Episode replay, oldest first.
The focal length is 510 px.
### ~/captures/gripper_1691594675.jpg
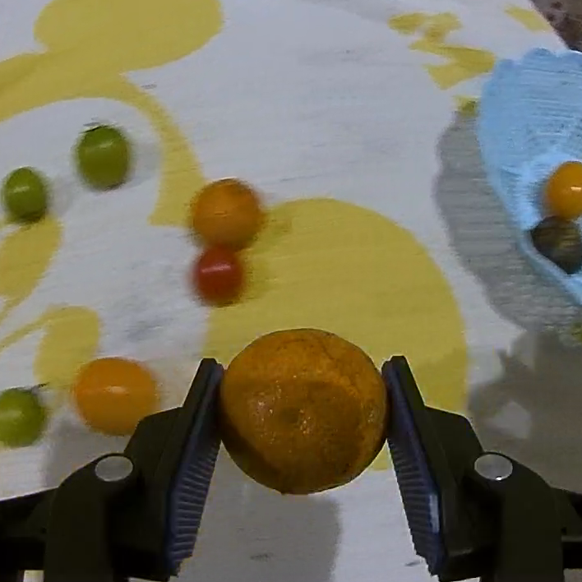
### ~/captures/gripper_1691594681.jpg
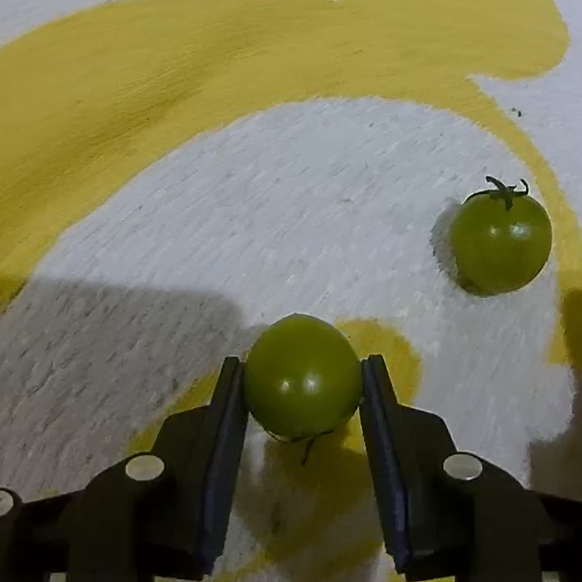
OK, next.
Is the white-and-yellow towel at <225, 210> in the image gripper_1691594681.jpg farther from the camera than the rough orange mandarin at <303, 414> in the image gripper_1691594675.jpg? Yes.
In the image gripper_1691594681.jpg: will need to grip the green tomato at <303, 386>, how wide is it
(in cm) 2.9 cm.
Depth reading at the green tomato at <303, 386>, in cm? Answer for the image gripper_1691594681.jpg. 10.9 cm.
